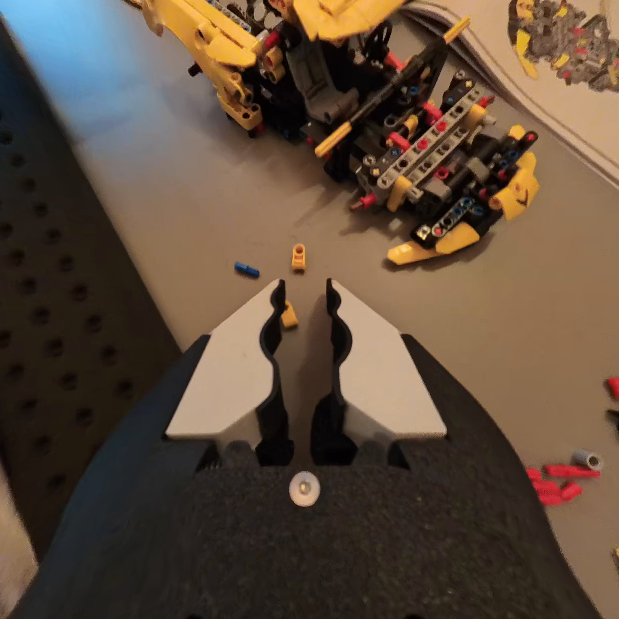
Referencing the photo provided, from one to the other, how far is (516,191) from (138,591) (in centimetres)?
19.4

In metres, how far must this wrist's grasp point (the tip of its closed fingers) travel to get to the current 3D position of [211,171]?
0.113

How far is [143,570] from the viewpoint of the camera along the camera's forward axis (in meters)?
0.040

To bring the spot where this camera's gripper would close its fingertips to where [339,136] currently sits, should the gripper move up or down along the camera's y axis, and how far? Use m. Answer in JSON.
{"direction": "up", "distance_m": 0.076}

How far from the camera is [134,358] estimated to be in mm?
142

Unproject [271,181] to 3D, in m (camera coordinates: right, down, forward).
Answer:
(-0.026, -0.089, 0.181)

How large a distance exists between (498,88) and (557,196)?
89 millimetres

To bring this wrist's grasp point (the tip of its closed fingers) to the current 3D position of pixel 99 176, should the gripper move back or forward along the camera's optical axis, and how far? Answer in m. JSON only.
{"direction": "forward", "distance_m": 0.037}

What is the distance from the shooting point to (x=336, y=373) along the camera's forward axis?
79 millimetres

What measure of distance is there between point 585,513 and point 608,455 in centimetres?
3.2

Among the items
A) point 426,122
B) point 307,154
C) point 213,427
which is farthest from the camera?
point 307,154

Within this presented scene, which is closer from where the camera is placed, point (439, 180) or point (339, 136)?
point (339, 136)

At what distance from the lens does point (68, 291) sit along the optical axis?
0.150 m

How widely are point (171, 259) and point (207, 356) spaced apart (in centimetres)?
11.6

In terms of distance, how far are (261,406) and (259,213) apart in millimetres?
142

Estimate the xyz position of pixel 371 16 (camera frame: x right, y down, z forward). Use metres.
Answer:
(0.029, -0.135, 0.119)

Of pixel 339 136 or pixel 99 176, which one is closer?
pixel 339 136

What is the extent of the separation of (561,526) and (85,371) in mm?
259

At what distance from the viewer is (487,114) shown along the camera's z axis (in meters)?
0.150

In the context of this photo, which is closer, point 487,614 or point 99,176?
point 487,614

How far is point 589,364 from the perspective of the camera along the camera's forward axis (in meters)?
0.145

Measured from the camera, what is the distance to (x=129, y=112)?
0.199m

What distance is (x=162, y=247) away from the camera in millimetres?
175

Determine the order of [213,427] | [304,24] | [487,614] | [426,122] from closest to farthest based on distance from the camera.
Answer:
1. [487,614]
2. [213,427]
3. [304,24]
4. [426,122]

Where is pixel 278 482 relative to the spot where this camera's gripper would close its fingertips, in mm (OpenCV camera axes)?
(-5, 49, -102)

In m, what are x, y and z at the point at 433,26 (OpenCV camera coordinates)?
(0.092, -0.210, 0.193)

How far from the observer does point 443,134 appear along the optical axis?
149mm
